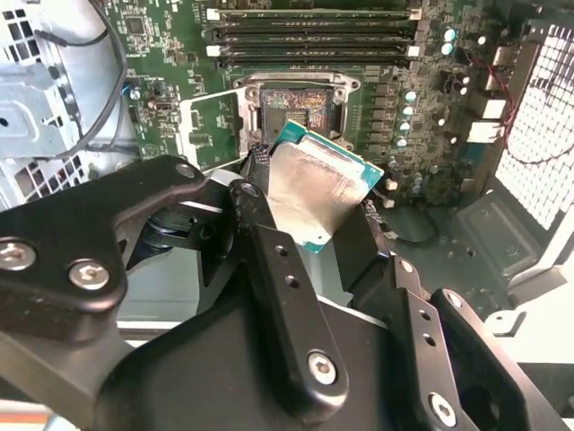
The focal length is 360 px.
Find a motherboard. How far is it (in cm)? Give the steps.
Location: (378, 75)
Endpoints: (130, 102), (504, 102)
Size in pixels = 504 - 130 = 374 px
True size: about 29.8 cm
Distance from the camera = focal length * true size / size in pixels = 360 * 29.8 / 374 = 28.7 cm
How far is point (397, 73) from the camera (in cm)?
28.1
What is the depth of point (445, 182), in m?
0.338
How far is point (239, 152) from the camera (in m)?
0.321
